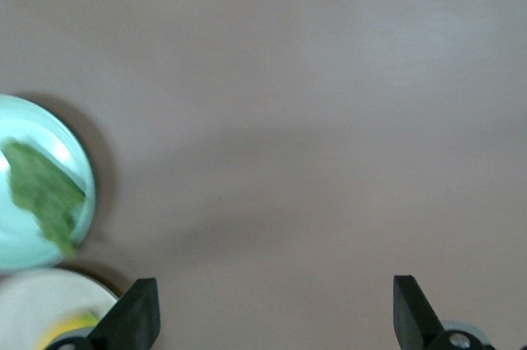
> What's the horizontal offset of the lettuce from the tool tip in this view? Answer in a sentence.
To line the gripper up with the lettuce, it needs to move 28.2 centimeters left.
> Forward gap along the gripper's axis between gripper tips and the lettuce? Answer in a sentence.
For the fingertips to be even with the lettuce, the arm must advance 28.6 centimeters.
